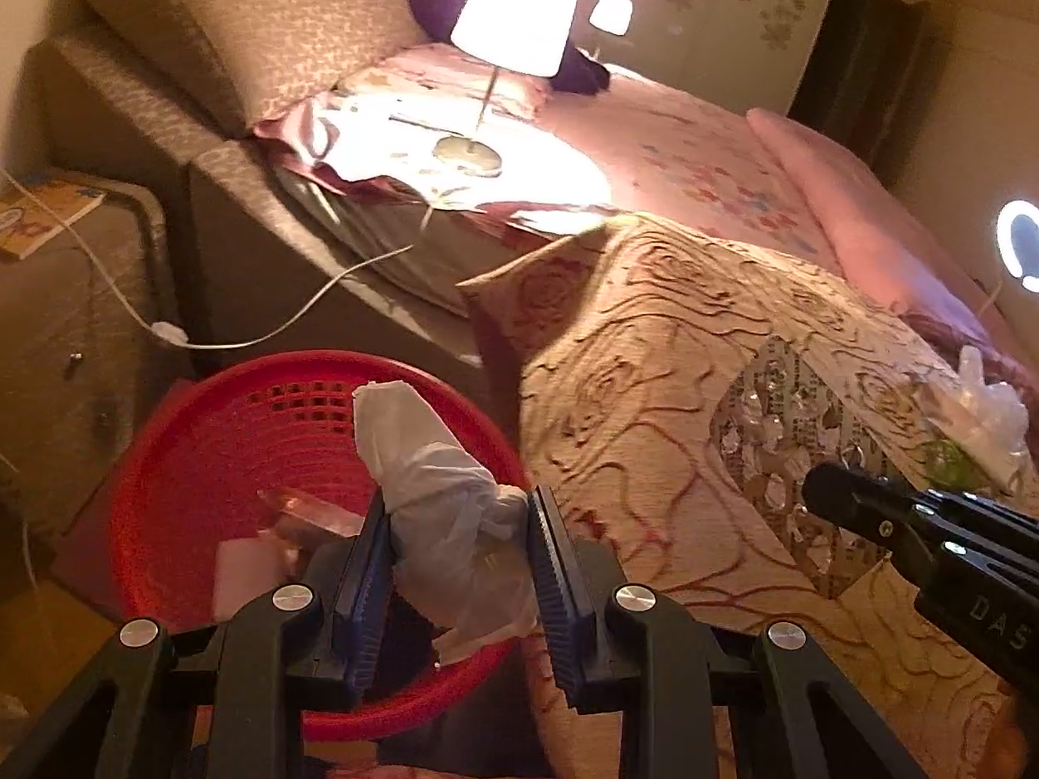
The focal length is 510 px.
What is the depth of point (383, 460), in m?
0.110
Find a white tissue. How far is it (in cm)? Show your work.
Position in the image: (460, 528)
Edge pixels: (392, 528), (523, 492)
Size in pixels = sqrt((523 - 392)^2 + (528 - 492)^2) = 136 px
Actual size ≈ 3.0 cm
Depth = focal length * actual size / size in pixels = 510 * 3.0 / 136 = 11.2 cm
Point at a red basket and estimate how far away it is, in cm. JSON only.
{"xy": [266, 423], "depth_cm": 29.5}
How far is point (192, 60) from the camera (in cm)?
61.4
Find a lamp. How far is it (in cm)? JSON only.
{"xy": [515, 19], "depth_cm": 57.9}
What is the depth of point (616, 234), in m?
0.373
